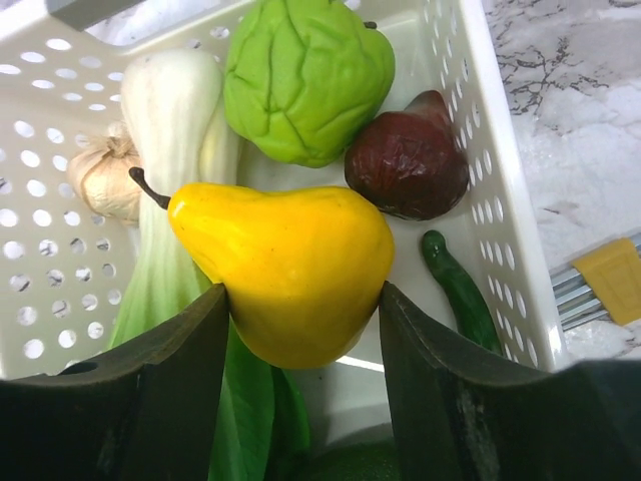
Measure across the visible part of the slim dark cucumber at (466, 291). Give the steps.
True size ≈ 1.4 cm
Edge pixels: (449, 300), (477, 286)
Size in the image = √((477 − 449)² + (300 − 286)²) = 31 px
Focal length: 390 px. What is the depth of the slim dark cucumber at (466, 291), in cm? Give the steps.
Depth = focal length × true size ÷ size in the image = 390 × 1.4 ÷ 31 = 17.6 cm
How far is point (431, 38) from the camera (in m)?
0.171
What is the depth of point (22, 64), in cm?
16.9
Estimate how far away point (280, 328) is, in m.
0.129
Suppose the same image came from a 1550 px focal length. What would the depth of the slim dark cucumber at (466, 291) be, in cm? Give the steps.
Depth = focal length × true size ÷ size in the image = 1550 × 1.4 ÷ 31 = 70.0 cm
